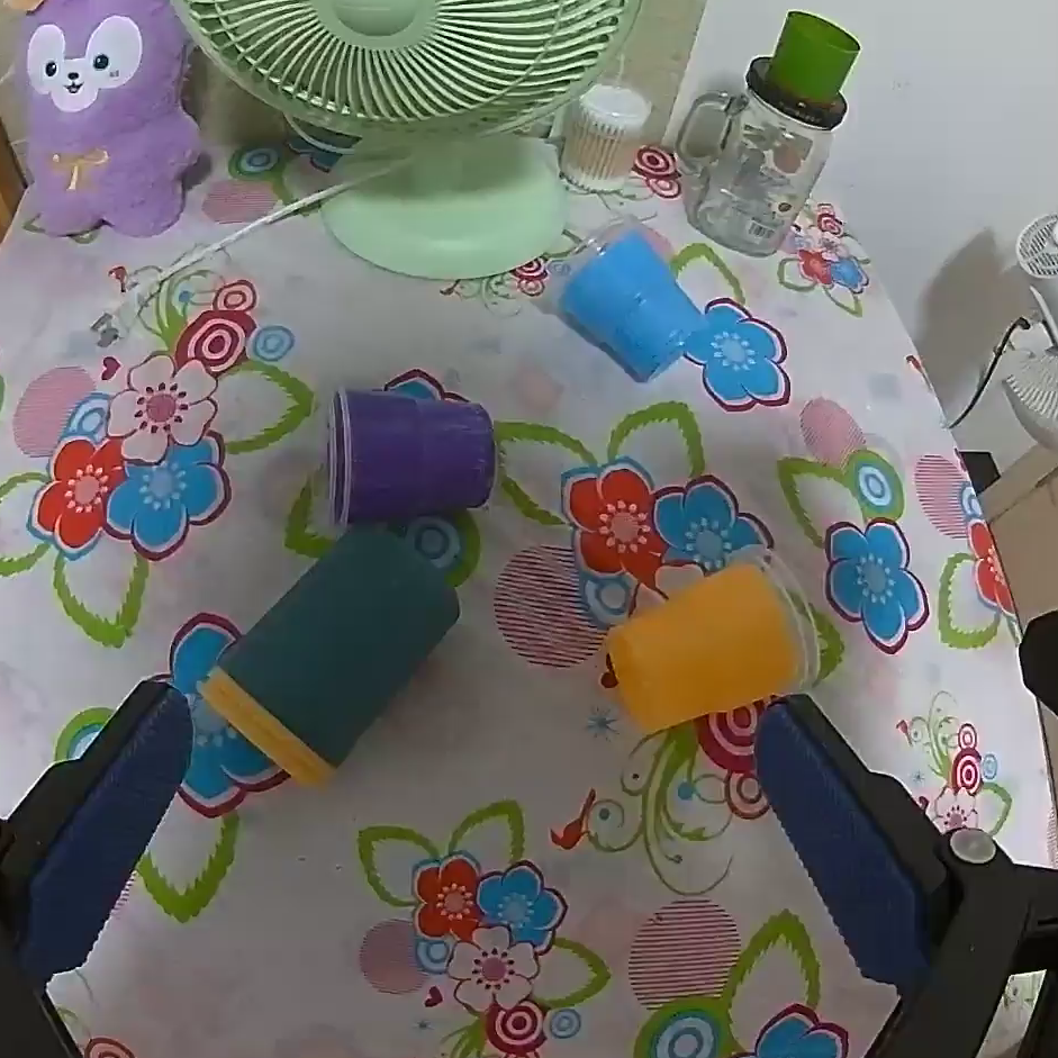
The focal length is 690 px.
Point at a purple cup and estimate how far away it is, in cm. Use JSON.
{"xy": [403, 455], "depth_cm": 30.4}
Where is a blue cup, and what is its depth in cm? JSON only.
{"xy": [621, 294], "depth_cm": 37.0}
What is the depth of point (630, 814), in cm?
29.4
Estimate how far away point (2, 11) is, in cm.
32.7
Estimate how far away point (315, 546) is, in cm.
34.4
